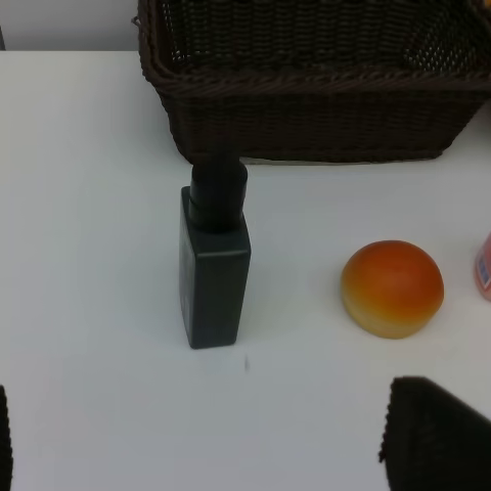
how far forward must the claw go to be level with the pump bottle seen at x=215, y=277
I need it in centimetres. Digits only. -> 22
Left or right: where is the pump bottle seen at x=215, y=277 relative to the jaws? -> right
